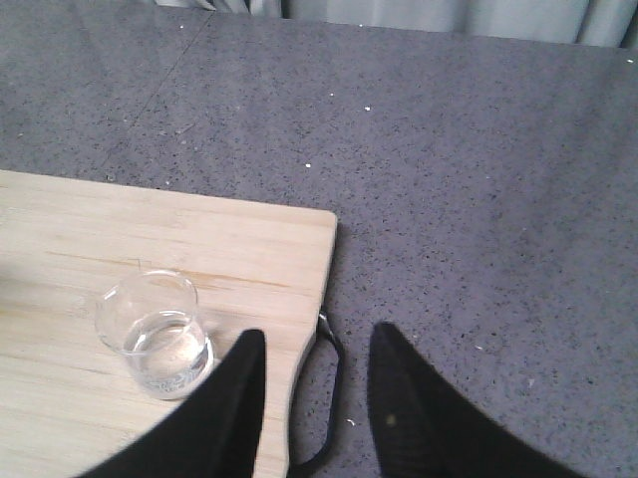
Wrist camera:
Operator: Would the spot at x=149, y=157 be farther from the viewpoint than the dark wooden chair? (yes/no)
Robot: not in the image
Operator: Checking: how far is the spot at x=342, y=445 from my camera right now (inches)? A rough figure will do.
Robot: around 11 inches
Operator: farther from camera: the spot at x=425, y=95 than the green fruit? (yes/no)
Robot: can't see any green fruit
